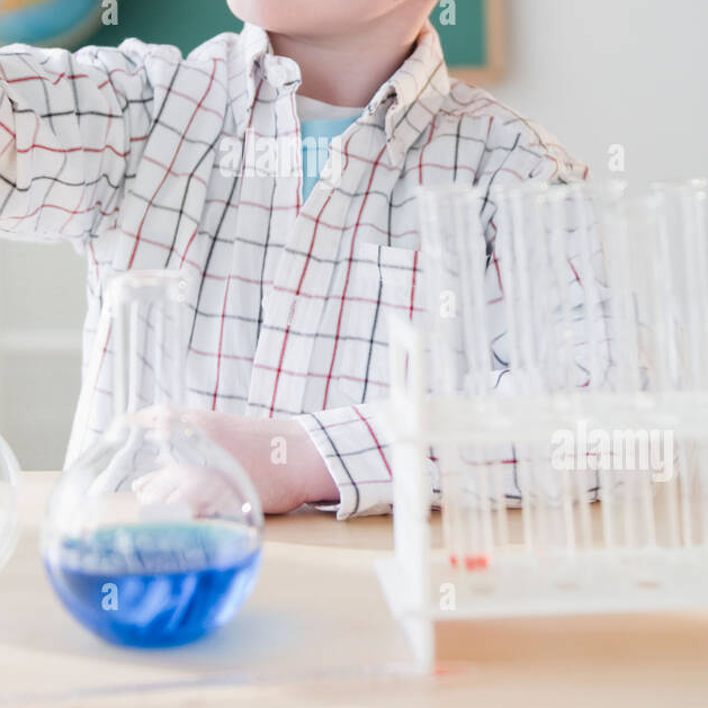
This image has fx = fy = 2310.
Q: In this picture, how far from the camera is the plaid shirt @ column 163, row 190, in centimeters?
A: about 137.4 cm
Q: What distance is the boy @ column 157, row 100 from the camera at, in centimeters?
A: about 139.4 cm
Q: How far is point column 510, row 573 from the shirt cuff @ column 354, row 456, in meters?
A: about 0.187 m
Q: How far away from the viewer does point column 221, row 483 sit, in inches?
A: about 36.9 in
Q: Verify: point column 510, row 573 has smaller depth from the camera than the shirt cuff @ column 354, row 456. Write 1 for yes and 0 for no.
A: 1
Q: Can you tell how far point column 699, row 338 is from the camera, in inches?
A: about 38.6 in
